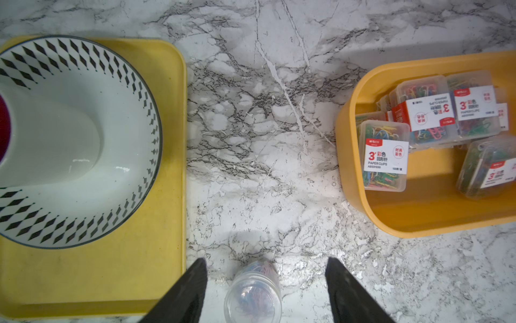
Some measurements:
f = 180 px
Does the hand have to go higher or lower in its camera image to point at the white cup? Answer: Up
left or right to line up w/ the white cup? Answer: Left
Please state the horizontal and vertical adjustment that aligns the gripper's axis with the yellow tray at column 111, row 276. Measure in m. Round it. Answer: Left 0.18 m and down 0.12 m
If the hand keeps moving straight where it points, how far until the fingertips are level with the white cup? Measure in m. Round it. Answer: ~0.08 m
